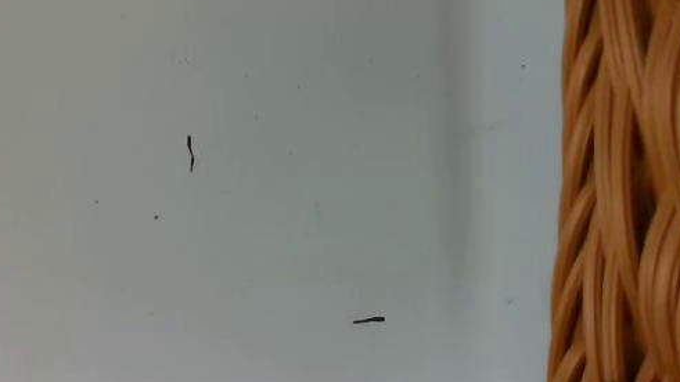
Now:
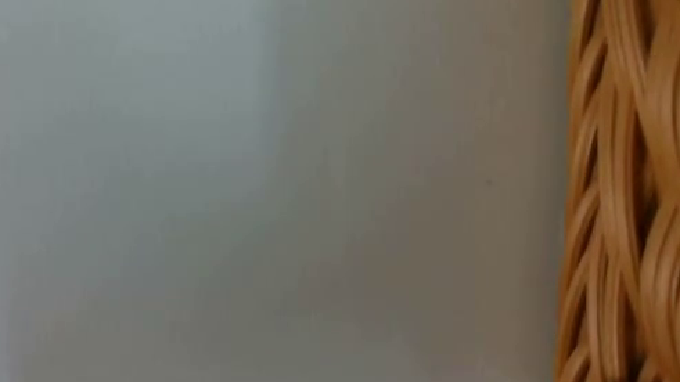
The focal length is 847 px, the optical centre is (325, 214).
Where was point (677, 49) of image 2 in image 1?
moved
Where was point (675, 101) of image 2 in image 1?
moved
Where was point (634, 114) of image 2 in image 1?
moved
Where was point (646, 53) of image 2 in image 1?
moved
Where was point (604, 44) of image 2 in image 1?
moved
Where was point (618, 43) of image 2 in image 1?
moved
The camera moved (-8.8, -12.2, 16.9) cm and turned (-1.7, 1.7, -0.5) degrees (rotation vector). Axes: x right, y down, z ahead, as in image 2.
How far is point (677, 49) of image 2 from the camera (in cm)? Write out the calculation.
Same point in image 1: it moved, so can't triangulate
Depth by eye ≈ 9.5 cm
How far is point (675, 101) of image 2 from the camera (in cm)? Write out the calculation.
Same point in image 1: it moved, so can't triangulate
Depth by eye ≈ 9.5 cm
